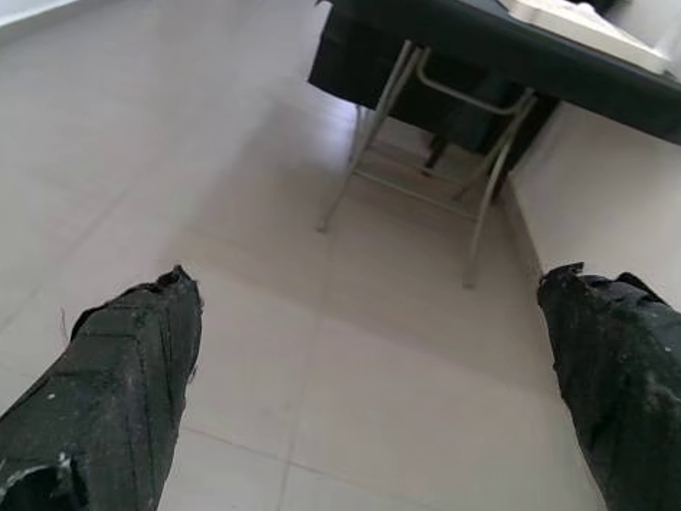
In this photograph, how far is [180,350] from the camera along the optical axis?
0.095 m

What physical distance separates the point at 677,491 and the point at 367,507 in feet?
3.446

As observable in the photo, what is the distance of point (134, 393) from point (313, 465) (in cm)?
104.9

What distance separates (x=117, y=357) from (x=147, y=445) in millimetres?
14

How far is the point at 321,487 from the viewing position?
103.5 centimetres

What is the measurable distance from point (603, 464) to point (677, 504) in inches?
0.65

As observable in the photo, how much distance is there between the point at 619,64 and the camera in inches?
47.89

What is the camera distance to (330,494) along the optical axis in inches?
40.61

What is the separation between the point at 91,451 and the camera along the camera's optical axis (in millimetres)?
61

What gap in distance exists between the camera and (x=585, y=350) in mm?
91

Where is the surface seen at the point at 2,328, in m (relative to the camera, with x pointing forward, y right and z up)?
(1.051, -0.616, -0.134)

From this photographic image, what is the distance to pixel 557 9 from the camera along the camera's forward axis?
54.32 inches

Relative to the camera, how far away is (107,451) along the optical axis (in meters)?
0.065

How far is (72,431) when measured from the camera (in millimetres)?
61

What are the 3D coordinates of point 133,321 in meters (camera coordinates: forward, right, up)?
(0.081, -0.029, -0.009)

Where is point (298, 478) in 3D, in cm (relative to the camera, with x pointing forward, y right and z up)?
(103.3, -7.3, -38.7)
